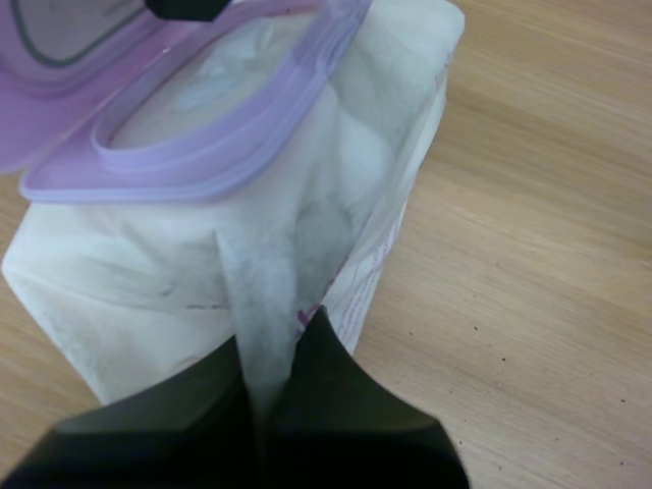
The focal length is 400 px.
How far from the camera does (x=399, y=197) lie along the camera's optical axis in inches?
7.52

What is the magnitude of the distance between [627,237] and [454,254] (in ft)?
0.312

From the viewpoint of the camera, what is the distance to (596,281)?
189 millimetres

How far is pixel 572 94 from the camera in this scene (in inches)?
9.73

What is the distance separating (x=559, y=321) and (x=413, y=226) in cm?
7.9

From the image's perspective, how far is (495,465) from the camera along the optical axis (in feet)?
0.490

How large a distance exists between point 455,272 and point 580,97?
157 millimetres

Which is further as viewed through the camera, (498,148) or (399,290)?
(498,148)

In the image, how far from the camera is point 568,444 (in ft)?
0.509

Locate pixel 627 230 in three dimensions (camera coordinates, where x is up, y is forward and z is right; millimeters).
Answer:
(6, 204, 153)

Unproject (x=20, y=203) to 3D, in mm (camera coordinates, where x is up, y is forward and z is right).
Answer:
(18, 175, -140)

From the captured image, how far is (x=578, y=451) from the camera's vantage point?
154 millimetres

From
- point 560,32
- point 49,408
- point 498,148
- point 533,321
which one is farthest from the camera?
point 560,32

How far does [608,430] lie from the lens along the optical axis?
0.159 m

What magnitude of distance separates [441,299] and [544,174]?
0.326ft

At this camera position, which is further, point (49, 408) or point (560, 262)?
point (560, 262)

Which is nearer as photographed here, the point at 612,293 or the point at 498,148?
the point at 612,293

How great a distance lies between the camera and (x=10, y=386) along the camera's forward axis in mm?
143

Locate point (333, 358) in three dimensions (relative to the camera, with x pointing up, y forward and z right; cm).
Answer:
(-2.6, 8.9, 0.0)

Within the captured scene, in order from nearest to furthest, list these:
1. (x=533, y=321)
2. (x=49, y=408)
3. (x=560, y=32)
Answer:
(x=49, y=408)
(x=533, y=321)
(x=560, y=32)

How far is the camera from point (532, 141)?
0.741 feet

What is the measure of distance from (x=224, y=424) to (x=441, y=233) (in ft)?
0.496

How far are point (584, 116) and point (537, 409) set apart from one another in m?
0.179
